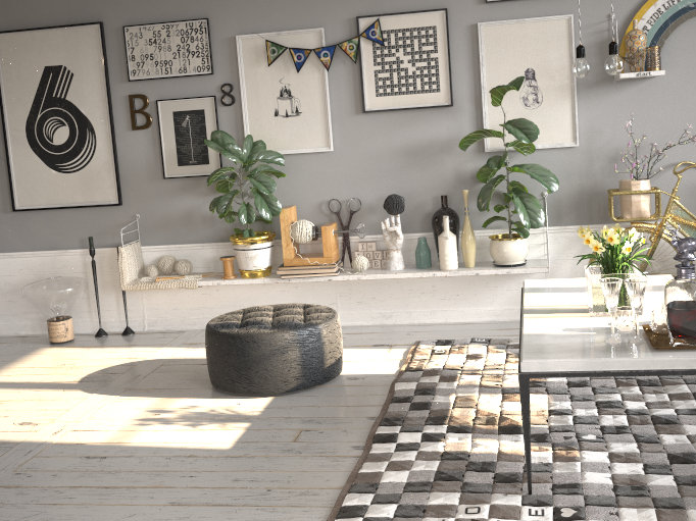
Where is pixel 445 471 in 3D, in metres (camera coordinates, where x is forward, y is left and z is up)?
(3.43, -0.37, -0.80)

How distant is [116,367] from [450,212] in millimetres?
2228

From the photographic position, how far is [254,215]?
18.5 feet

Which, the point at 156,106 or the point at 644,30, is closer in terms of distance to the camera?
the point at 644,30

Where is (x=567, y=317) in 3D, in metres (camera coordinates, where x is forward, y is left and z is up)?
(3.66, -0.89, -0.23)

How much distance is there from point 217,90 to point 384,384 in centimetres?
242

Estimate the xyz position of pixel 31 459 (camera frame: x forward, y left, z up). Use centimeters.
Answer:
(400, 138, -86)

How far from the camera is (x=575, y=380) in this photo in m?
4.43

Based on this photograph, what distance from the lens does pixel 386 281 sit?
5942mm

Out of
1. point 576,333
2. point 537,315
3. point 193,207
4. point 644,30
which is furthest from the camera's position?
point 193,207

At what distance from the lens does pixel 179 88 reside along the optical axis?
600 cm

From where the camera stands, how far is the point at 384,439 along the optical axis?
3.82 meters

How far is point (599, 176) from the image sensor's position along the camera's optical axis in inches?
219

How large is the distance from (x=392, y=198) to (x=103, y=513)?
2863 millimetres

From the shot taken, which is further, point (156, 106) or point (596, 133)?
point (156, 106)

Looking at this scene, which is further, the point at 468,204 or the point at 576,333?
the point at 468,204

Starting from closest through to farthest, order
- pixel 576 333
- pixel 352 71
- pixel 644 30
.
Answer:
pixel 576 333 < pixel 644 30 < pixel 352 71

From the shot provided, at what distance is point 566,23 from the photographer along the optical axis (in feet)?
17.8

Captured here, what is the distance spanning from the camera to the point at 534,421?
3.90 m

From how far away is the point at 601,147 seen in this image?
18.1 feet

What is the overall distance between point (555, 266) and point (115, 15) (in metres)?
3.33

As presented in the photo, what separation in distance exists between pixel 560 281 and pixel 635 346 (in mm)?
1219

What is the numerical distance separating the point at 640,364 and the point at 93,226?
430 cm
